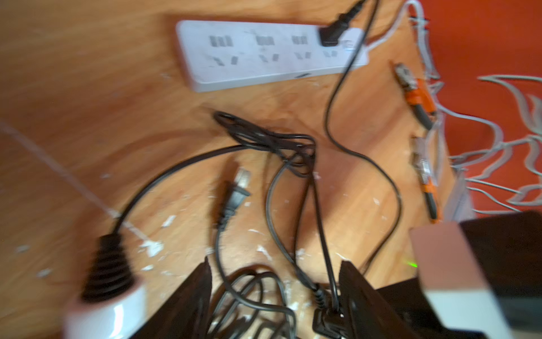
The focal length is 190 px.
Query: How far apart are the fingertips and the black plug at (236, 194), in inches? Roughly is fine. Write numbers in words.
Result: three inches
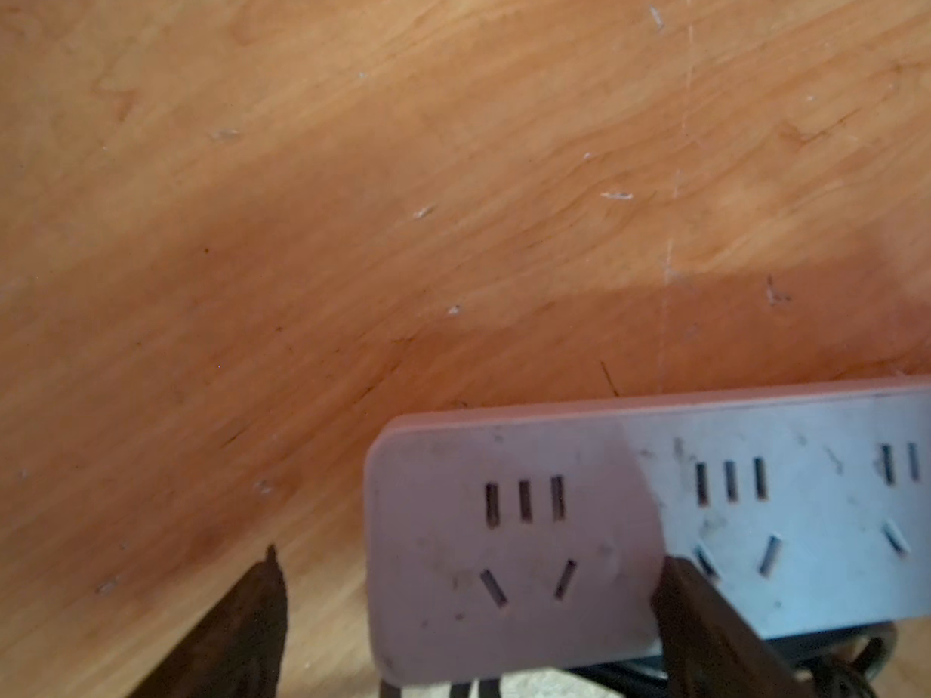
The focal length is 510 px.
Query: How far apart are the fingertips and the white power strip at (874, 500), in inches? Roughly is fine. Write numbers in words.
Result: three inches
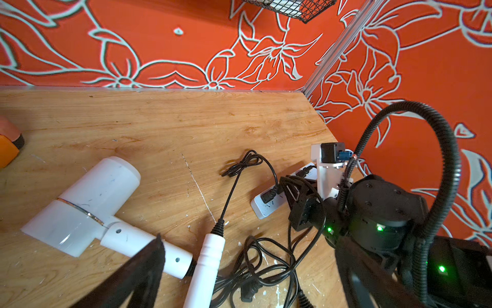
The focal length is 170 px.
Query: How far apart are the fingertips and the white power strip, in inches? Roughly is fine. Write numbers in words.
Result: eleven inches
